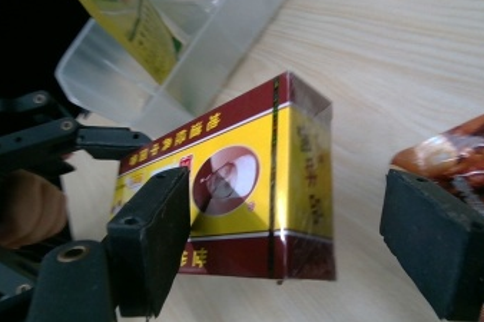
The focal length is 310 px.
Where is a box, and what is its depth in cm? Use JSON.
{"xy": [252, 148], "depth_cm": 9.8}
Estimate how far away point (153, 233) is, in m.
0.067
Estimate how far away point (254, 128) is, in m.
0.100
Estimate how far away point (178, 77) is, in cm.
24.8
